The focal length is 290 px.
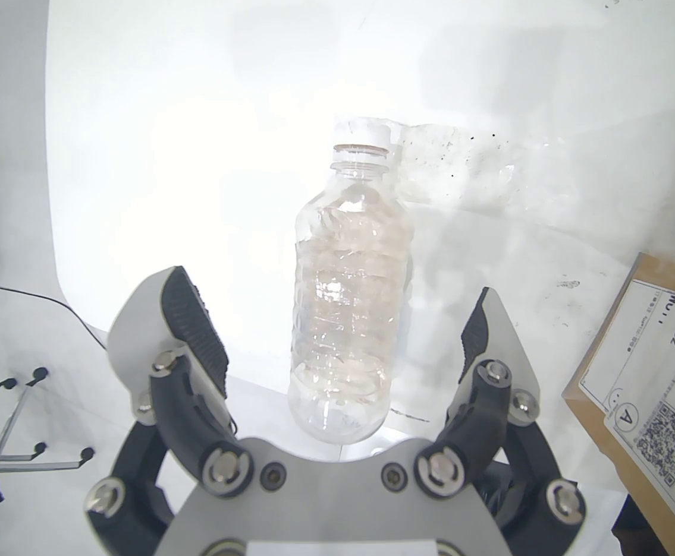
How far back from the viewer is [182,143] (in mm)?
205

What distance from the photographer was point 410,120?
0.17m

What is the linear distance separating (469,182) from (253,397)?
1.08 m

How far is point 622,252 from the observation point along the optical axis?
0.16 m

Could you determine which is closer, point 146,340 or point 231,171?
point 146,340

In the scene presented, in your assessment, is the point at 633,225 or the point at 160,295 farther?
the point at 633,225

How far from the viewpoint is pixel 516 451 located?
0.08 m

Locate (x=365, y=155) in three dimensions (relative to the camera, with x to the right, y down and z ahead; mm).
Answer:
(14, -61, 141)

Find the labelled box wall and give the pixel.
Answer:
[669, 400]

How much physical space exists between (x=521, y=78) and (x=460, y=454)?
0.19 metres

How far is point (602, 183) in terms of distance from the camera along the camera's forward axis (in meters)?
0.15

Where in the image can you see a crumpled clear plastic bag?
(455, 162)

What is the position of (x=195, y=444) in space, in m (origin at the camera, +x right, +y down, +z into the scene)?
(-0.034, 0.040, 0.066)

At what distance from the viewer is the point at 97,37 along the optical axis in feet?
0.65

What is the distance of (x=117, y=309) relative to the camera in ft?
0.87

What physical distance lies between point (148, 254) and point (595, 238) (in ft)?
1.07

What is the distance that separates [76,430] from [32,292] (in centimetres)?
75.1

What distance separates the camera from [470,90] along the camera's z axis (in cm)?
15.8

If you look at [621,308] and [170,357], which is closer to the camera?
[170,357]

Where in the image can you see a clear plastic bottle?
[348,294]
